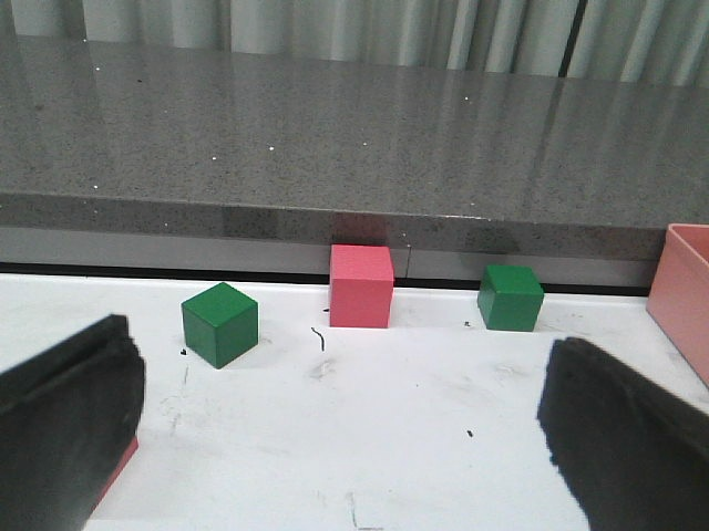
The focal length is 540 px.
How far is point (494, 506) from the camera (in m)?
0.39
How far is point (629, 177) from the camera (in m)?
0.69
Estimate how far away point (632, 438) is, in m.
0.08
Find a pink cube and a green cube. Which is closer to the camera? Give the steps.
Pink cube: at (360, 268), depth ≈ 52.5 cm
Green cube: at (219, 318), depth ≈ 46.4 cm
Compare the depths: 46.4 < 52.5
Closer: green cube
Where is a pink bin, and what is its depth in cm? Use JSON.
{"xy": [678, 303], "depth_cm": 54.2}
